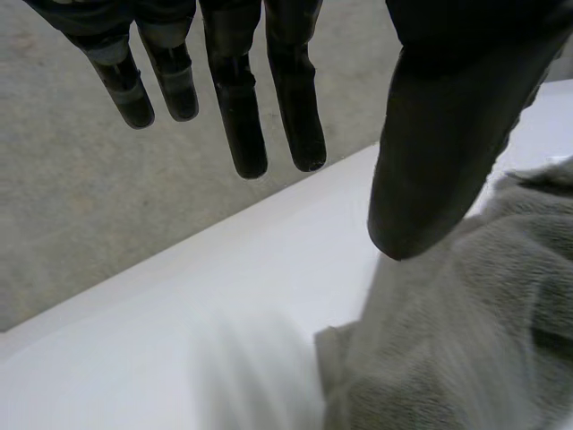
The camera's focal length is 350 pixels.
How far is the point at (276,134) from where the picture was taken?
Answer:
About 29.4 inches.
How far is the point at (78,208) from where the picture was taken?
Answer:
About 24.9 inches.
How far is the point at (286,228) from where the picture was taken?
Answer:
About 21.4 inches.
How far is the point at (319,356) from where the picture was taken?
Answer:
About 10.7 inches.
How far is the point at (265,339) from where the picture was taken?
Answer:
About 12.3 inches.
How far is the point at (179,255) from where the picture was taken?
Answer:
About 24.8 inches.
